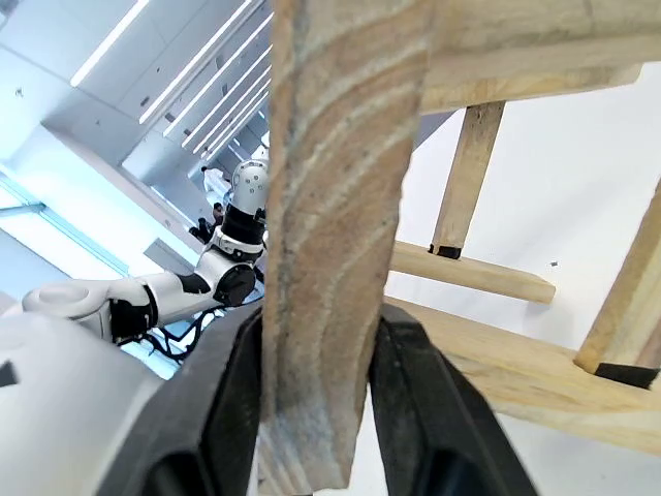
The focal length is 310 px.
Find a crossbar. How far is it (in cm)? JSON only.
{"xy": [471, 271], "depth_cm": 23.0}
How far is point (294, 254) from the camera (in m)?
0.068
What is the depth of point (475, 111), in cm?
18.1
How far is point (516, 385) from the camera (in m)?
0.112
